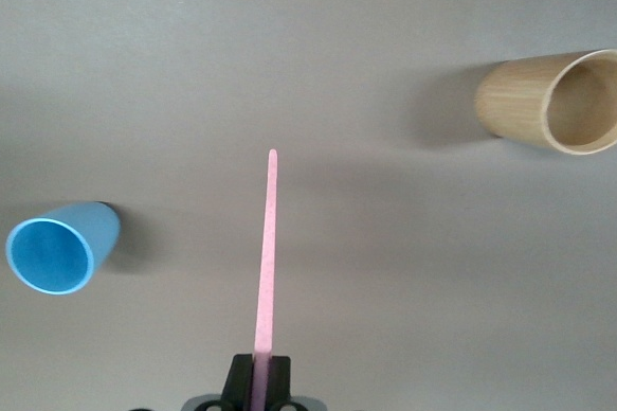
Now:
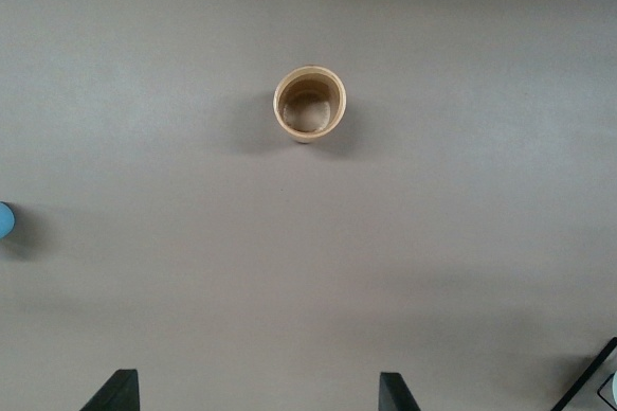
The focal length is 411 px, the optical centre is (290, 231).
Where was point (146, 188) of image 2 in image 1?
[291, 186]
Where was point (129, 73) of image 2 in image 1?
[280, 30]
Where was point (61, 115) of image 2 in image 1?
[182, 88]
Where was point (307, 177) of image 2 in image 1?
[498, 178]
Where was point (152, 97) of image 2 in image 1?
[310, 66]
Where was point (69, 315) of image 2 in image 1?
[184, 333]
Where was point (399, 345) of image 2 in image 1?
[566, 369]
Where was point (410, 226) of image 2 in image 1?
[611, 239]
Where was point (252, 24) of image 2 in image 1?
out of view
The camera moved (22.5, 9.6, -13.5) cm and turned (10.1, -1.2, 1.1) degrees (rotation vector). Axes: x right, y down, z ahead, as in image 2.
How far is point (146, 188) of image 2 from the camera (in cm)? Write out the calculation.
In image 1: (291, 186)
Lens distortion: small
Corrected for the turn = (291, 186) rotated by (-10.1, 1.2, -1.1) degrees = (299, 259)
Shift in x = 299 - 146 = 153 px
Pixels from centre = 299 - 290 = 9 px
Depth = (focal length × move right - pixels from centre × move ahead) / shift = (411 × 22.5 - 9 × (-13.5)) / 153 = (9247.5 - (-121.5)) / 153 = 9369 / 153 = 61.2 cm
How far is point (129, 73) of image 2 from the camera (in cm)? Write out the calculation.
In image 1: (280, 30)
Lens distortion: small
Corrected for the turn = (280, 30) rotated by (-10.1, 1.2, -1.1) degrees = (286, 114)
Shift in x = 286 - 129 = 157 px
Pixels from centre = 286 - 290 = -4 px
Depth = (focal length × move right - pixels from centre × move ahead) / shift = (411 × 22.5 - (-4) × (-13.5)) / 157 = (9247.5 - 54) / 157 = 9193.5 / 157 = 58.6 cm
